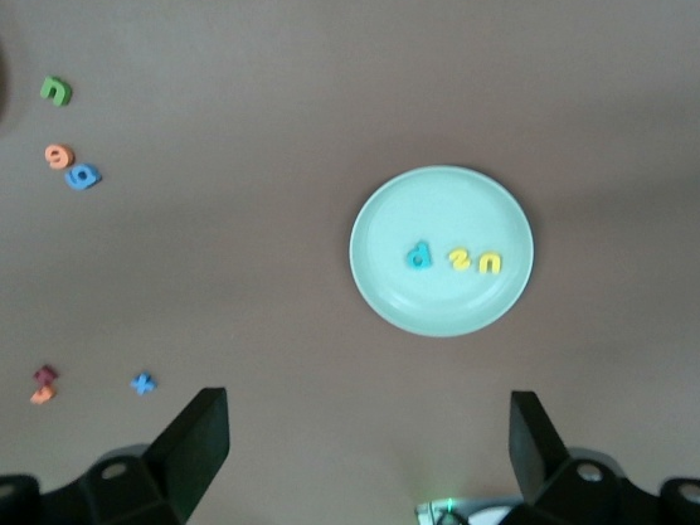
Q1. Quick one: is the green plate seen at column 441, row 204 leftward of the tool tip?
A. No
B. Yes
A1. A

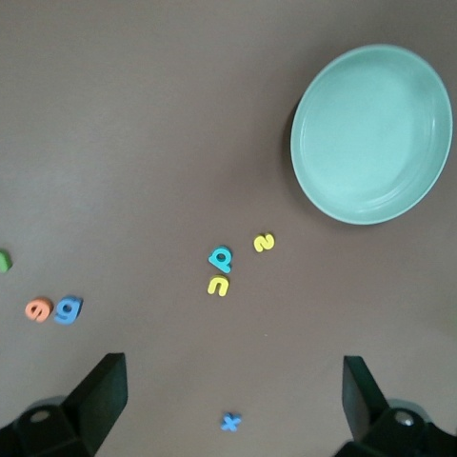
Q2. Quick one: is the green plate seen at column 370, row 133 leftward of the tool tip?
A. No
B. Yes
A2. A

